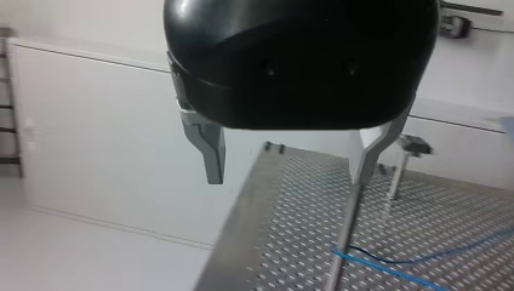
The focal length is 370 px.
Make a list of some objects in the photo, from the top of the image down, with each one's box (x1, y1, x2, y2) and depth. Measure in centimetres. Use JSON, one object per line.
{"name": "white cabinet", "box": [16, 47, 233, 244], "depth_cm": 140.3}
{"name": "white cabinet", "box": [381, 118, 514, 192], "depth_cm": 119.4}
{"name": "metal rod", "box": [387, 152, 410, 200], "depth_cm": 63.3}
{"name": "metal rod", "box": [325, 184, 364, 291], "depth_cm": 31.5}

